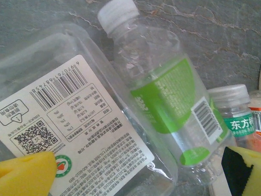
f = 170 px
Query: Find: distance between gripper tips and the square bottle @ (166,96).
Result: Distance from the claw tips to the square bottle @ (166,96) is estimated at 46 millimeters.
